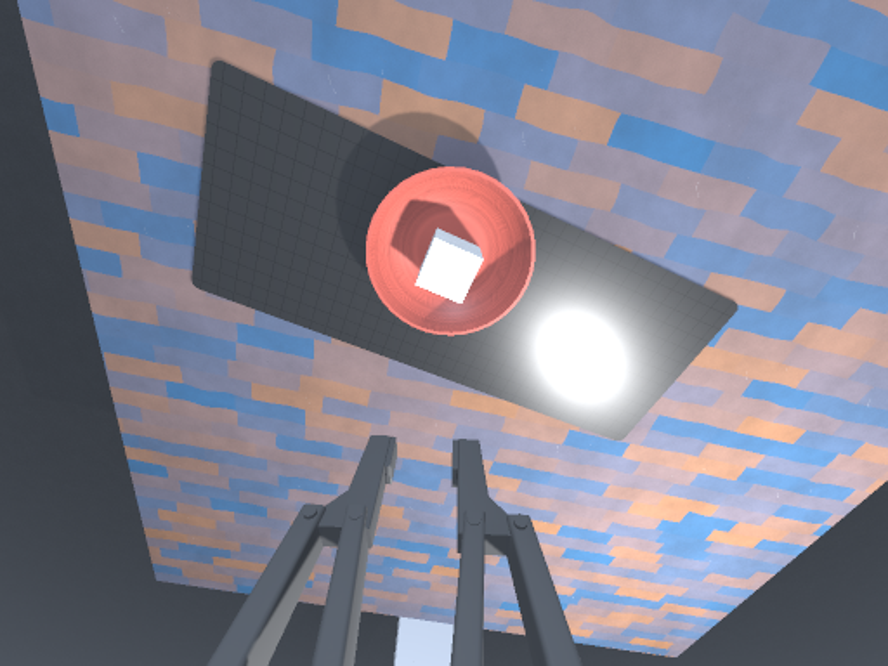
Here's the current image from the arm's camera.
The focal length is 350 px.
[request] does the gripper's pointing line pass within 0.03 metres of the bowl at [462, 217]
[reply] no
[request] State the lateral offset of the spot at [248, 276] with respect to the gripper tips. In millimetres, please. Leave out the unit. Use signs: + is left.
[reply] 201
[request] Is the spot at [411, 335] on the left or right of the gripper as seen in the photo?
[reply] left
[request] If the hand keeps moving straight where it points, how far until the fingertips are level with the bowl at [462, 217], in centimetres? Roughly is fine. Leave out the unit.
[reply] 23
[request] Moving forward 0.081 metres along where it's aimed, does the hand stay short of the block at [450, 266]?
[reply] yes
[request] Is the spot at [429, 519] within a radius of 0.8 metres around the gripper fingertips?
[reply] yes
